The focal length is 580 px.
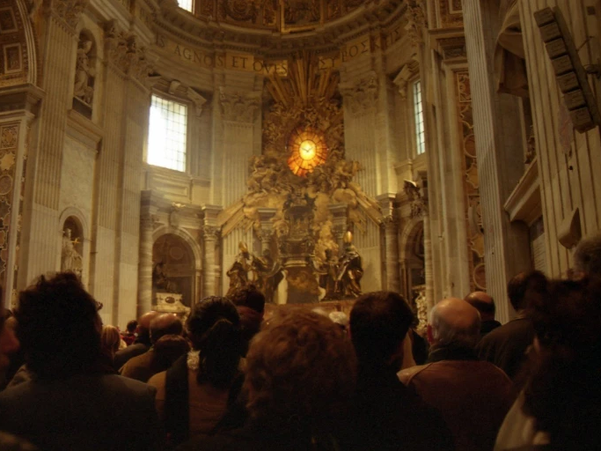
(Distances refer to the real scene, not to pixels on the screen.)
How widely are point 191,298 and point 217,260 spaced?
5.04 feet

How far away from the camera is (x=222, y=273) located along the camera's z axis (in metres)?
19.4

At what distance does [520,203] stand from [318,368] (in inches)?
228

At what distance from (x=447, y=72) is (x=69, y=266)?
930 cm

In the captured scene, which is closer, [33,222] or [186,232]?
[33,222]

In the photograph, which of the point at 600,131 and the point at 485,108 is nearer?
the point at 600,131

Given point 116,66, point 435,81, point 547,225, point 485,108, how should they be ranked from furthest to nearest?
point 116,66
point 435,81
point 485,108
point 547,225

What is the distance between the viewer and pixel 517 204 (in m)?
6.95

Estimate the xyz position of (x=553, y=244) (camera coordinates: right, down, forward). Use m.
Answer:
(2.14, 0.16, 4.97)

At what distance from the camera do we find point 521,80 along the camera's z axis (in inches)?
244

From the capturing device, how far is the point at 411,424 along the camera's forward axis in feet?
6.51

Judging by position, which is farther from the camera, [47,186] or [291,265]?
[291,265]

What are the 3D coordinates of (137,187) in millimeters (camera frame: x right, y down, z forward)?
(-4725, -1112, 16597)

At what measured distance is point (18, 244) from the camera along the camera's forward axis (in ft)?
38.2

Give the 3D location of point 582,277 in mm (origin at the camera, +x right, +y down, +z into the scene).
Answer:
(690, 128, 1432)

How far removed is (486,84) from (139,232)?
468 inches

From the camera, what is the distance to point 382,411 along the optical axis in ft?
6.48

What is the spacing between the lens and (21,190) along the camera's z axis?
39.1 ft

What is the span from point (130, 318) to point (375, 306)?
47.6 ft

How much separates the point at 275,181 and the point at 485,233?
12.3m

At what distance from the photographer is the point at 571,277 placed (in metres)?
1.70

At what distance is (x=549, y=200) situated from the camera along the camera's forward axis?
499 cm

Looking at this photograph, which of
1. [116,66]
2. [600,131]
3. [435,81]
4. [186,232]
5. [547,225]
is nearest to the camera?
[600,131]
